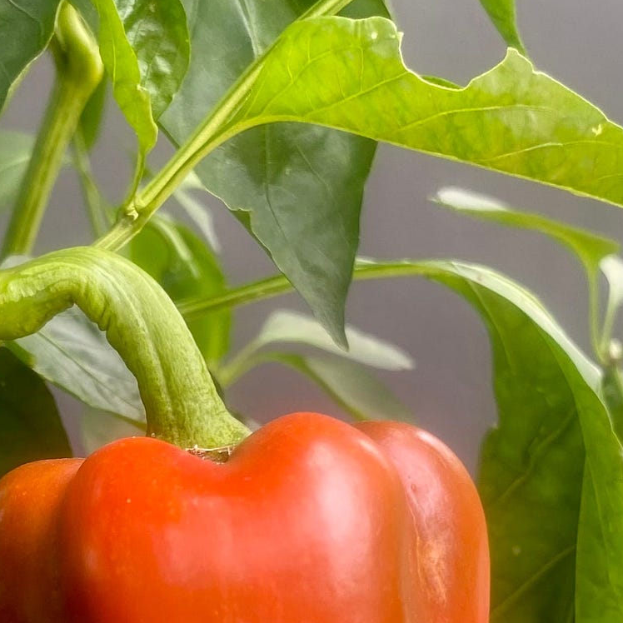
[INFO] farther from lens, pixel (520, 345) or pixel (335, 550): Pixel (520, 345)
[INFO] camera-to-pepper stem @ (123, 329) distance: 0.245 m
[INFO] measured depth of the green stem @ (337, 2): 0.244 m
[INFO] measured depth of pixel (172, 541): 0.227 m
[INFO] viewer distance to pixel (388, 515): 0.235 m
